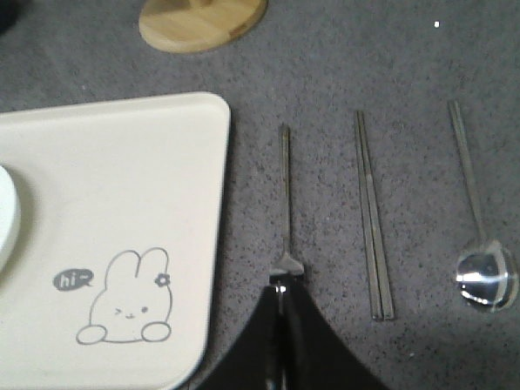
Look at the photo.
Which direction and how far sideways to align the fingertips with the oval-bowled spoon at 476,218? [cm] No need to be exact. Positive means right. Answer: +14
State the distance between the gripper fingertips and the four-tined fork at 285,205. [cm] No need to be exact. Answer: 22
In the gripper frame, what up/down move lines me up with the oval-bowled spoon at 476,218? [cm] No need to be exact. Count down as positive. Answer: +5
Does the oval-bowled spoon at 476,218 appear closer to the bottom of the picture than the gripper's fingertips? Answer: no
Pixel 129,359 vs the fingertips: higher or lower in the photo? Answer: lower
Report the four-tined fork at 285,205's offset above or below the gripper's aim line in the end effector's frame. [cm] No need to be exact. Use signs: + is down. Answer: +5
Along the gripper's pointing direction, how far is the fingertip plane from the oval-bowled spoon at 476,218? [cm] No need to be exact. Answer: 18
